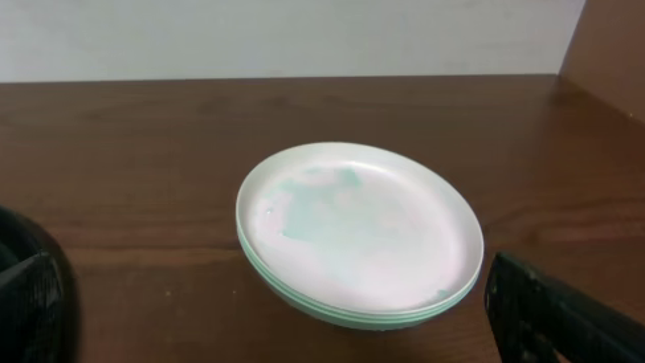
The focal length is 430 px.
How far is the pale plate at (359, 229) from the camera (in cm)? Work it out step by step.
Actual size ≈ 18.2 cm
Edges: (237, 205), (483, 254)
Apparent size = √((483 − 237)² + (254 − 205)²) = 251 px
Depth = focal length × actual size ÷ apparent size = 430 × 18.2 ÷ 251 = 31.2 cm
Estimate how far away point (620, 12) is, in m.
0.59
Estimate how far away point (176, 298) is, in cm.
29.4
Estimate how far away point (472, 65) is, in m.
0.67
